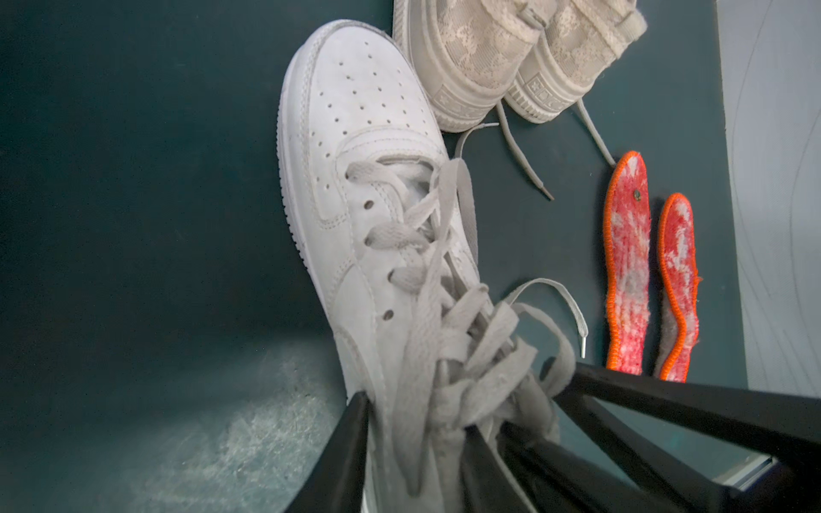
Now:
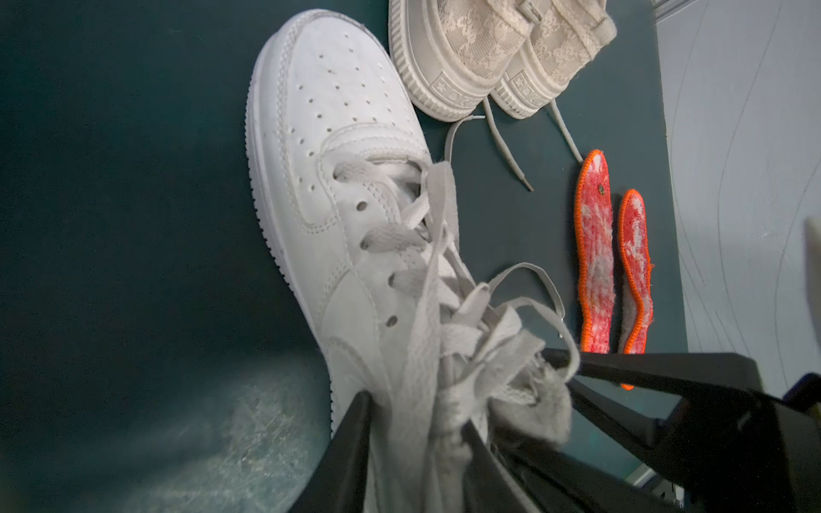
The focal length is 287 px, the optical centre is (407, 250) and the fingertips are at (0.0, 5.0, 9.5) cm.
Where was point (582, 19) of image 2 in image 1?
[605, 15]
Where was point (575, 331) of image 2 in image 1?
[601, 351]
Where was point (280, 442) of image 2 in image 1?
[274, 456]
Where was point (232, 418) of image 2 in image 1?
[229, 431]
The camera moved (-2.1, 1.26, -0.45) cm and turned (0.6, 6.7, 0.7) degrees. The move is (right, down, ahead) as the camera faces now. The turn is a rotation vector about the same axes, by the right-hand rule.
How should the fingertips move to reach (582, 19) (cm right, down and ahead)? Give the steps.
Same point in image 1: (605, 15)
Lens distortion: small
Corrected for the turn = (605, 15) rotated by (-0.6, -6.7, -0.7) degrees = (555, 34)
Shift in x = 555 - 582 = -27 px
Pixels from centre = 555 - 407 = 148 px
Depth = (focal length * move right - pixels from centre * move ahead) / shift = (287 * (-2.1) - 148 * (-0.45)) / (-27) = (-602.7 - (-66.6)) / (-27) = -536.1 / (-27) = 19.9 cm
Right of the camera ≈ 12.1 cm
Down from the camera ≈ -15.1 cm
From the fingertips = (right, down, depth) - fingertips = (12.1, -15.1, 19.9) - (0.0, 5.0, 9.5) = (12.1, -20.1, 10.4) cm
Between the fingers? no
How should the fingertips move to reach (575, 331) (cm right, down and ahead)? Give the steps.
Same point in image 1: (601, 351)
Lens distortion: small
Corrected for the turn = (601, 351) rotated by (-0.6, -6.7, -0.7) degrees = (557, 345)
Shift in x = 557 - 575 = -18 px
Pixels from centre = 557 - 407 = 150 px
Depth = (focal length * move right - pixels from centre * move ahead) / shift = (287 * (-2.1) - 150 * (-0.45)) / (-18) = (-602.7 - (-67.5)) / (-18) = -535.2 / (-18) = 29.7 cm
Right of the camera ≈ 17.3 cm
Down from the camera ≈ 7.8 cm
From the fingertips = (right, down, depth) - fingertips = (17.3, 7.8, 29.7) - (0.0, 5.0, 9.5) = (17.3, 2.8, 20.2) cm
Between the fingers? no
